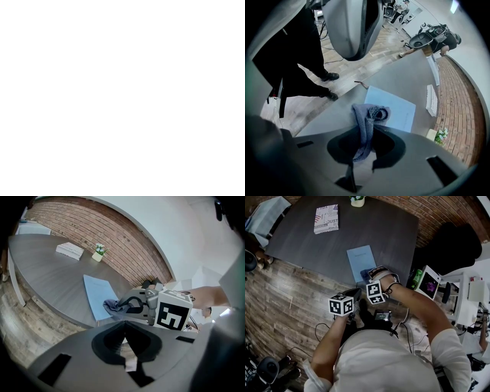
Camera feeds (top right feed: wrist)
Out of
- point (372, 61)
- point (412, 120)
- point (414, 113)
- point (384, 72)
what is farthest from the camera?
point (372, 61)

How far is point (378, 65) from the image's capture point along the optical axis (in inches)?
42.22

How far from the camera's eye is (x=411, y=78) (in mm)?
217

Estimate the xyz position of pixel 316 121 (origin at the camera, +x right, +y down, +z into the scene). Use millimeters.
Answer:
(-112, 56, 97)

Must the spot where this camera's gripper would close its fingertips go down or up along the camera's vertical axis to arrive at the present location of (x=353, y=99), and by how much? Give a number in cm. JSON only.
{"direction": "up", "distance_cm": 4.7}

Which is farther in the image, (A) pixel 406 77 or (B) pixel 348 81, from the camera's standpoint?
(B) pixel 348 81

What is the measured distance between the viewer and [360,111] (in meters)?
0.101

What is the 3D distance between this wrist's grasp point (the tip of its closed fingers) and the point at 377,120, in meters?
0.028

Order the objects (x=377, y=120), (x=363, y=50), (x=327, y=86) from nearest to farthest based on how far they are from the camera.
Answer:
1. (x=363, y=50)
2. (x=377, y=120)
3. (x=327, y=86)

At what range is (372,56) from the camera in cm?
103.6

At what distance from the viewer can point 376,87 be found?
0.144 metres

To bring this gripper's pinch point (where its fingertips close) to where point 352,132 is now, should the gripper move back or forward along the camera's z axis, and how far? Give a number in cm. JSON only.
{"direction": "back", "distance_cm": 3.7}

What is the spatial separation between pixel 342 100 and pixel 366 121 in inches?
2.66

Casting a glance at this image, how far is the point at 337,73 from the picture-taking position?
32.11 inches

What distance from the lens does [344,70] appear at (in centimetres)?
85.4

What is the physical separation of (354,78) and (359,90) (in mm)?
835

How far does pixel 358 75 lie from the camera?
927 millimetres

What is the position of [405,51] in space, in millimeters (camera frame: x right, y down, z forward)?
(1323, -1568, 1490)

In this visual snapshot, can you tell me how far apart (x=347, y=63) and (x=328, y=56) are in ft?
1.223

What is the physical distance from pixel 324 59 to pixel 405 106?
3.993ft

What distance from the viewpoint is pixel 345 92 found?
0.845m

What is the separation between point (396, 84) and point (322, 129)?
239 mm

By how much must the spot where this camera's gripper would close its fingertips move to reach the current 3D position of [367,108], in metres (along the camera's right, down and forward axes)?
(0.008, -0.029, 0.006)

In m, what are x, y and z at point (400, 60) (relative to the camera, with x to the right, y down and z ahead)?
(0.144, -0.151, 0.203)

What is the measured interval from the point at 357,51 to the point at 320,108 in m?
0.954

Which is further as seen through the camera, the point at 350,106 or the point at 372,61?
the point at 372,61

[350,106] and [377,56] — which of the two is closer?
[350,106]
